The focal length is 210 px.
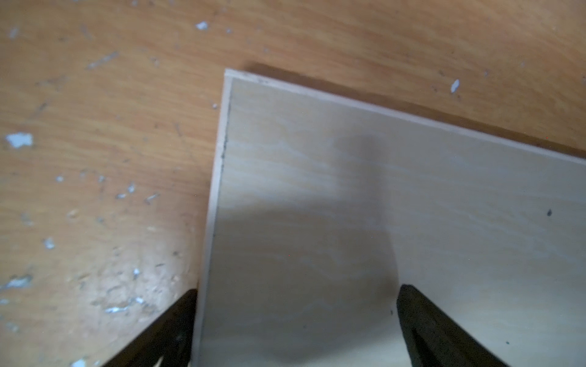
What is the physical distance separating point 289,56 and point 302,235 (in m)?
0.081

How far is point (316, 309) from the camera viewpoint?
0.100 metres

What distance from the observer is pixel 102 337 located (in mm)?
90

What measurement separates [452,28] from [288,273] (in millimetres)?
155

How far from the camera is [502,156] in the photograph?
0.396ft

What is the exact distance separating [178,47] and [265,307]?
0.116 m

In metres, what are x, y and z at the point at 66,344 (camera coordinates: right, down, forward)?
(-0.096, 0.064, 0.087)

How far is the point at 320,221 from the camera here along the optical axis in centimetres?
9.9

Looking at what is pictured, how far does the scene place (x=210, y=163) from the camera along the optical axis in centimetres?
9.5

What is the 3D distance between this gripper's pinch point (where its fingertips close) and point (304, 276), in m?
0.010

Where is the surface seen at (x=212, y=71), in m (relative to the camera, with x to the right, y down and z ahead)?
(-0.037, -0.047, 0.093)

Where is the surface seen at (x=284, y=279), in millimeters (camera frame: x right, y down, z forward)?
(-5, 43, 97)

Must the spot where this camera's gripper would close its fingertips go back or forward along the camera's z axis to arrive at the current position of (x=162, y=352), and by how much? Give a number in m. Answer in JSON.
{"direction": "back", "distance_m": 0.022}

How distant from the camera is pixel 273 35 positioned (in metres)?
0.097

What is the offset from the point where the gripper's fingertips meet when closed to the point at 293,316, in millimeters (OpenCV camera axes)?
(-5, 9, 4)

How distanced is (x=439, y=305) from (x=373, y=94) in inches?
4.42

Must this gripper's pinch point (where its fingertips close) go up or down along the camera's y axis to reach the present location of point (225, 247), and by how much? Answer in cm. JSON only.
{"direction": "up", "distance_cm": 2.3}

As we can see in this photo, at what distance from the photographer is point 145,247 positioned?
0.091m

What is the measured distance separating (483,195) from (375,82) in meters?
0.087

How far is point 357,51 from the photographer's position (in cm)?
10.6

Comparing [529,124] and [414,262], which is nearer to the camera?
[414,262]

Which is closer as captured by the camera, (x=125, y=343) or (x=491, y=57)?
(x=125, y=343)

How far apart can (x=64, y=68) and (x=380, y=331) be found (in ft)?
0.592

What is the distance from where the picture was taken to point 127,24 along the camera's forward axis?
8.5cm
